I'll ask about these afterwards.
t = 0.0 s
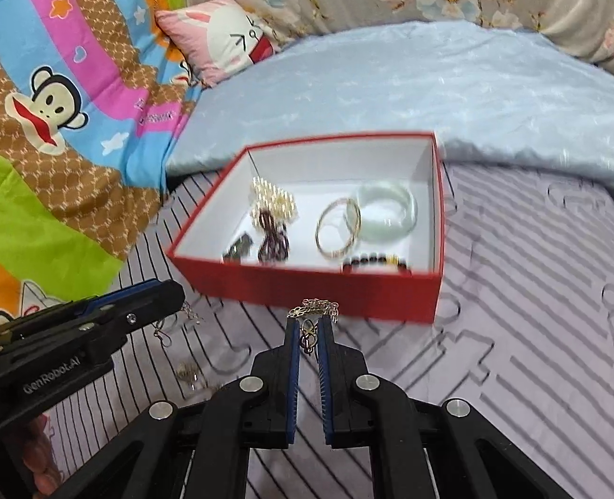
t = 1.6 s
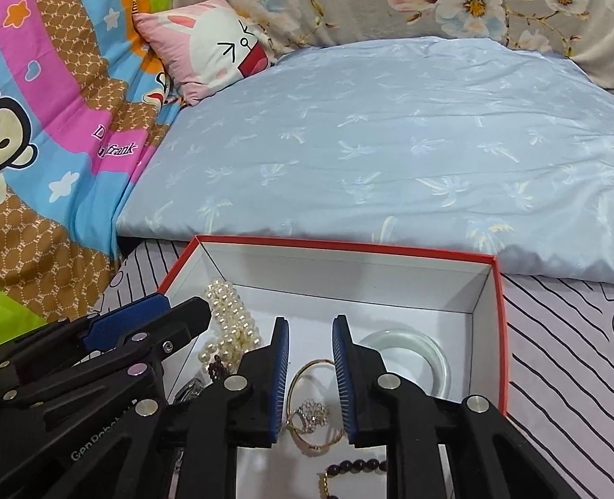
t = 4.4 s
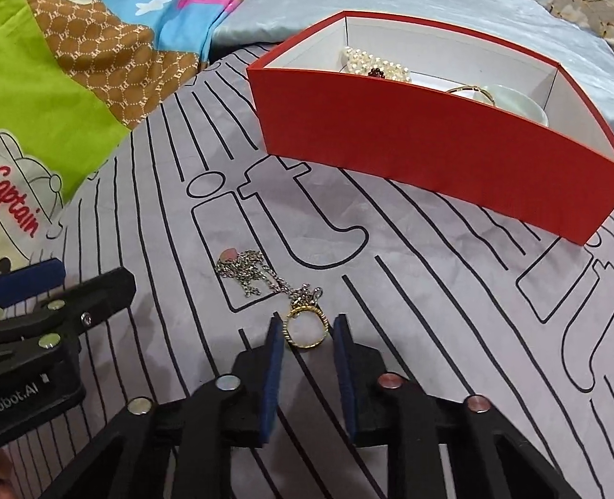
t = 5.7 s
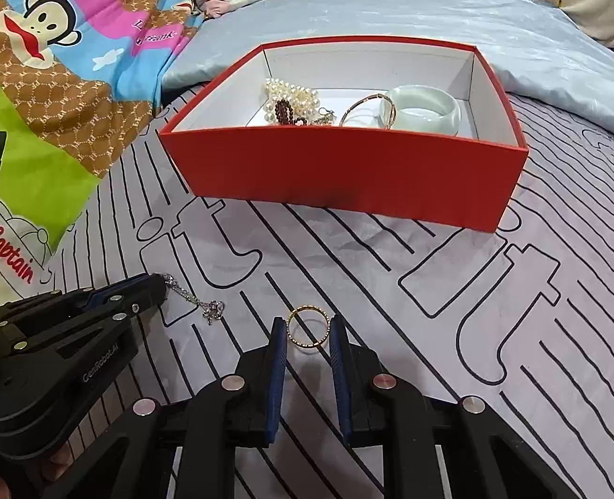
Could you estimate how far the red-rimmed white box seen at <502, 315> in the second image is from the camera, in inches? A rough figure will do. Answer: Maybe 5 inches.
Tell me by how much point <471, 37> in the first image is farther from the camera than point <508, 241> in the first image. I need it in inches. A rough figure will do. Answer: Approximately 15 inches.
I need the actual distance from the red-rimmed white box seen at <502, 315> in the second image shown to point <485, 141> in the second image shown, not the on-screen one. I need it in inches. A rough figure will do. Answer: That's roughly 10 inches.
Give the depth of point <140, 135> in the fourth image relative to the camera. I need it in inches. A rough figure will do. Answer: Point <140, 135> in the fourth image sits about 13 inches away.
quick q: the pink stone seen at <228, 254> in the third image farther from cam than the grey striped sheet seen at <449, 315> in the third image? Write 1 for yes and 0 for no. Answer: 1
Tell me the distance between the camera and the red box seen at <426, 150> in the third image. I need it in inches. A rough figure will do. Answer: I'd estimate 5 inches.
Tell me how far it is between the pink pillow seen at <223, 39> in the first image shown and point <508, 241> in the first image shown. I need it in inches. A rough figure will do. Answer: Looks like 38 inches.
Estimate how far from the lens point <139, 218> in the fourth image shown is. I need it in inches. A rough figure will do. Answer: Close to 9 inches.
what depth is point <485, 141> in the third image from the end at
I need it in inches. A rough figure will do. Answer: Point <485, 141> in the third image from the end sits about 12 inches away.
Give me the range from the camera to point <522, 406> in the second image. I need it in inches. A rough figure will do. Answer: 5 inches, roughly.
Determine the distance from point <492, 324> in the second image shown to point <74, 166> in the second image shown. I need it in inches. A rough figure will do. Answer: 23 inches
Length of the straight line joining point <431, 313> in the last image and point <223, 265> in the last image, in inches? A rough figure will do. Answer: Looks like 5 inches.
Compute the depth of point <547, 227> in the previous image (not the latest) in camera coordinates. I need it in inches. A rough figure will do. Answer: Estimated at 5 inches.
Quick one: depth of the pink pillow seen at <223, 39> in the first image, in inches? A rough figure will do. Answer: 29 inches or so.
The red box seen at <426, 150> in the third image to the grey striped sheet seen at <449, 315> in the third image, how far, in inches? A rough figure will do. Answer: Around 3 inches, point to point.
